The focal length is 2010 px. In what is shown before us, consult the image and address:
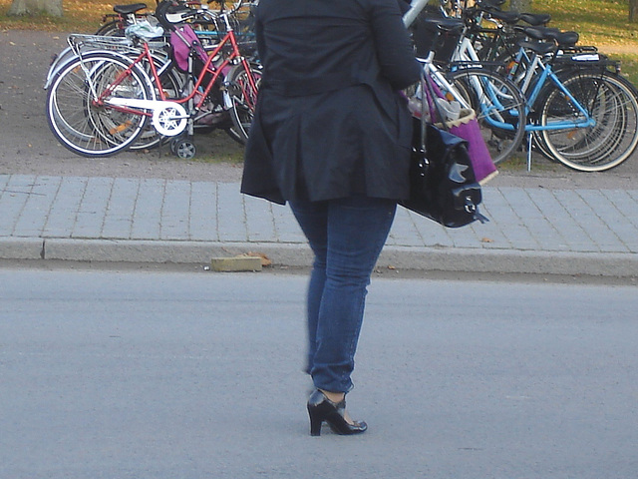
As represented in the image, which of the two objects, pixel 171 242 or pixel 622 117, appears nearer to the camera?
pixel 171 242

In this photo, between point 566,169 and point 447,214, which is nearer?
point 447,214

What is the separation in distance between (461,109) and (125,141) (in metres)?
10.4

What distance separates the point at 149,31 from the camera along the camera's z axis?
703 inches

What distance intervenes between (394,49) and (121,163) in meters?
10.7

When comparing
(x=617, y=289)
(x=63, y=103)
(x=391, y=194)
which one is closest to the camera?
(x=391, y=194)

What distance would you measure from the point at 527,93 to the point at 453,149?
38.6 ft

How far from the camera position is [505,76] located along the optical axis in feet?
61.2

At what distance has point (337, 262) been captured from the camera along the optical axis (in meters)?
7.11

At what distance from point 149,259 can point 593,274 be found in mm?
2950

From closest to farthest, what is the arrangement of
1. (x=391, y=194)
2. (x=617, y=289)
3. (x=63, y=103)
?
(x=391, y=194)
(x=617, y=289)
(x=63, y=103)

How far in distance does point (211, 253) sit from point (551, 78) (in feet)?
19.7

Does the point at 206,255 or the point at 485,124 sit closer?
the point at 206,255

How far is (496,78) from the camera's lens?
1791 cm

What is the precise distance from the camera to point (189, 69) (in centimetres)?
1759

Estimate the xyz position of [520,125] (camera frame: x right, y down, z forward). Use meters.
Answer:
(1.80, -1.02, 17.92)

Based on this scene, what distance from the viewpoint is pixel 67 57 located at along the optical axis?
62.4 ft

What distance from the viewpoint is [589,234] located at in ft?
46.9

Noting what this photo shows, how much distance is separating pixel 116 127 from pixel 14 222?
13.4 ft

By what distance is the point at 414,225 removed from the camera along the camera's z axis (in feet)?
47.2

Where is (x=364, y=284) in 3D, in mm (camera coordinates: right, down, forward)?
(163, 163, 7223)

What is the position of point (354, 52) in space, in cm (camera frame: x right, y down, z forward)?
(12, -62, 662)

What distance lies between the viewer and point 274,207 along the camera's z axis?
14.9 m
